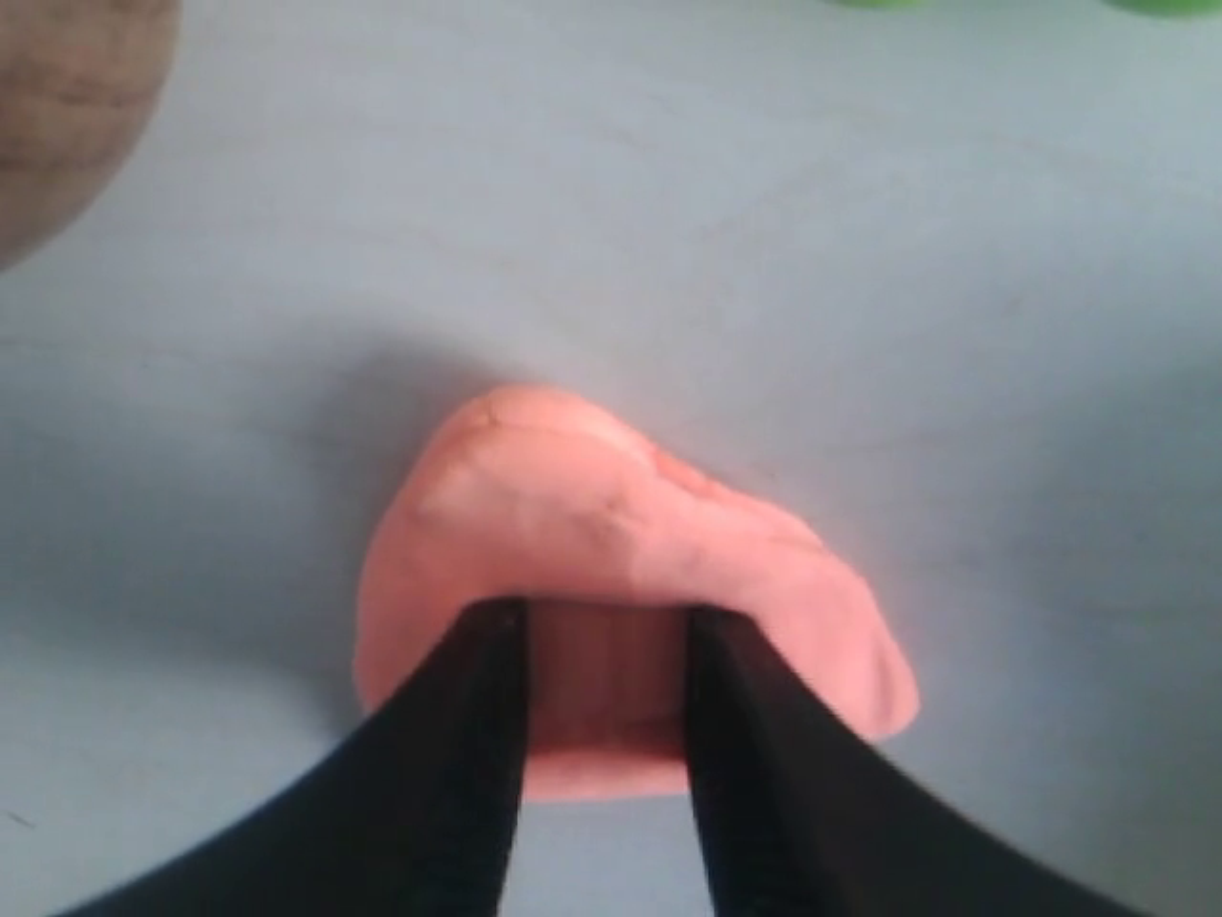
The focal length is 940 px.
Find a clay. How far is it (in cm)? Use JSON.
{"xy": [537, 497], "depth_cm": 10.4}
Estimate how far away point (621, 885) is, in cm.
13.5
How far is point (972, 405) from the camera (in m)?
0.113
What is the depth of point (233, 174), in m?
0.107
